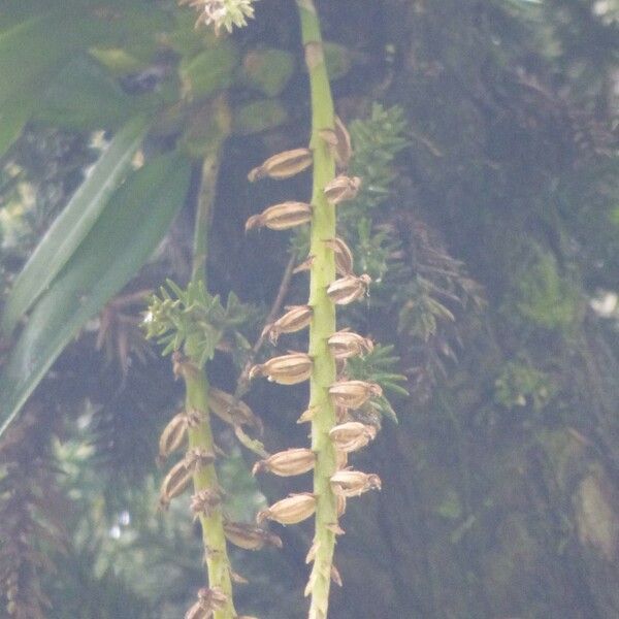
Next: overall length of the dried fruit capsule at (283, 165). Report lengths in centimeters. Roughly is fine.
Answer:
2 centimeters.
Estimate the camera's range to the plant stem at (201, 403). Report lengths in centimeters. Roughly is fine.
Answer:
52 centimeters.
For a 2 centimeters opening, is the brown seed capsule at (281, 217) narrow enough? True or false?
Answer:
True.
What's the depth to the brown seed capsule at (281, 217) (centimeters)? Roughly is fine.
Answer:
51 centimeters.
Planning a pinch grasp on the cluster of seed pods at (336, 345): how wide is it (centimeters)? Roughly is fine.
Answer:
3 centimeters.
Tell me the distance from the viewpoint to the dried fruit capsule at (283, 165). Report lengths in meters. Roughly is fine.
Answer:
0.53 meters.
